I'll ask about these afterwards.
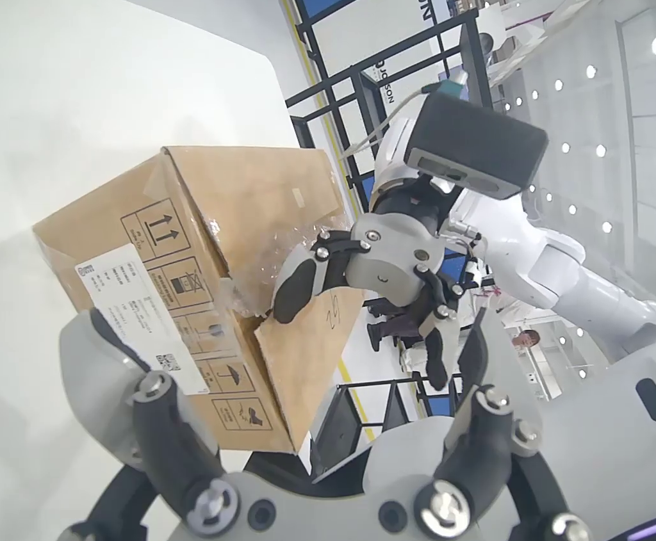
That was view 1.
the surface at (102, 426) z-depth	7 centimetres
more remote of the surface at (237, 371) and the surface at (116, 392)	The surface at (237, 371)
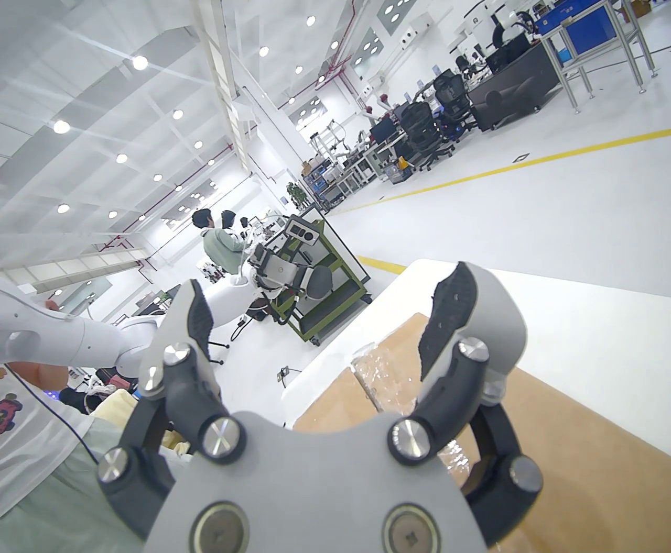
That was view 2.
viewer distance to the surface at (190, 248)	565 centimetres
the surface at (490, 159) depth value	256 centimetres
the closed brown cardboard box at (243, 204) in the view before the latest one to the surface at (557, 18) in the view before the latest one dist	616 centimetres
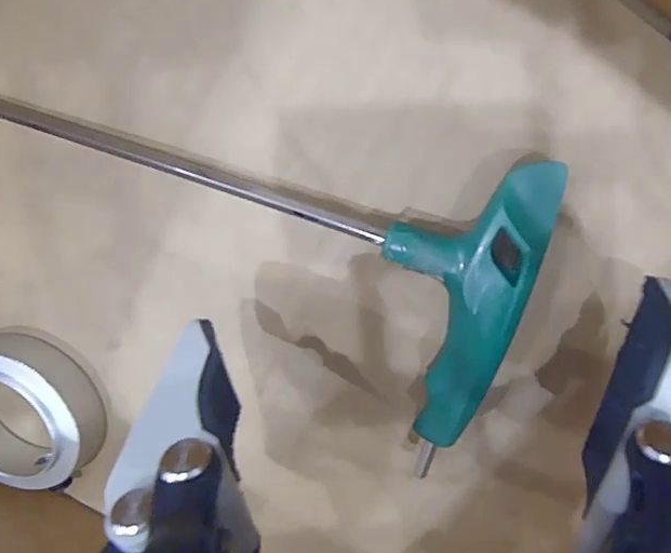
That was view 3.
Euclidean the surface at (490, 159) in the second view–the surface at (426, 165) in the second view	144 centimetres
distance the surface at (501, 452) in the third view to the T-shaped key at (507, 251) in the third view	7 centimetres
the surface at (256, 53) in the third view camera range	13 centimetres
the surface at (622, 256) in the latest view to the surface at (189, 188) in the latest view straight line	11 centimetres
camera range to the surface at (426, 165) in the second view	392 centimetres
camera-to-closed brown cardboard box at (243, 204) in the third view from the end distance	24 centimetres
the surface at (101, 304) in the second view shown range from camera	499 centimetres
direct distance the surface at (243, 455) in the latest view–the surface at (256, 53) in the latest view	12 centimetres
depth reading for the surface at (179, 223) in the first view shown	19 centimetres
